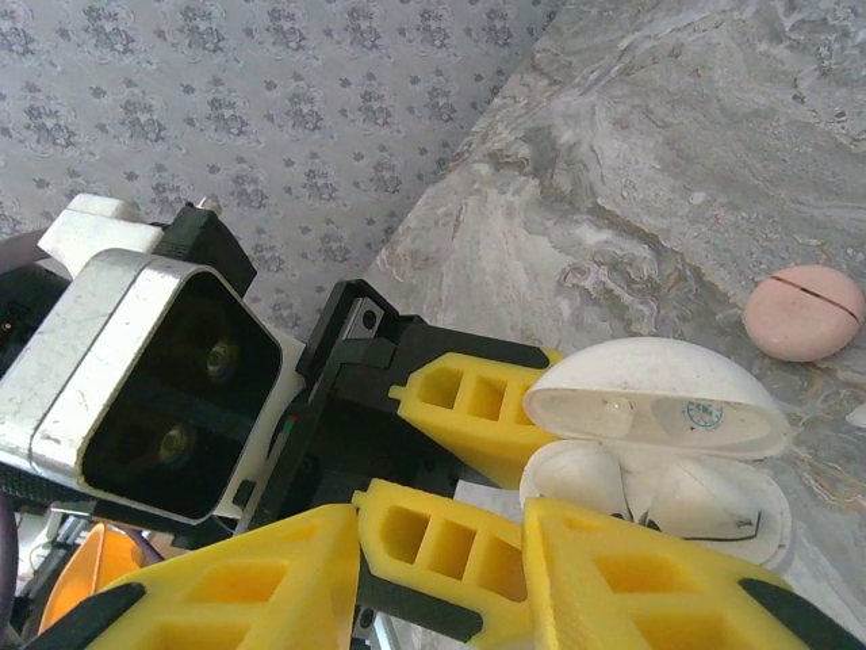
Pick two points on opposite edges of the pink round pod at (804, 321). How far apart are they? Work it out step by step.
Real size ≈ 4.8 cm
Edges: (804, 266), (804, 362)
Apparent size = 362 - 266 = 96 px
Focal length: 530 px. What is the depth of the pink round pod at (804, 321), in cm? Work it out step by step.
Distance from the camera = focal length * real size / apparent size = 530 * 4.8 / 96 = 26.5 cm
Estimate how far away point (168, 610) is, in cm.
5.9
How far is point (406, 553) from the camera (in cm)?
11.6
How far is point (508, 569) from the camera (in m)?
0.109
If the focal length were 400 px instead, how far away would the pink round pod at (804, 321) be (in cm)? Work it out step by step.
Distance from the camera = focal length * real size / apparent size = 400 * 4.8 / 96 = 20.0 cm
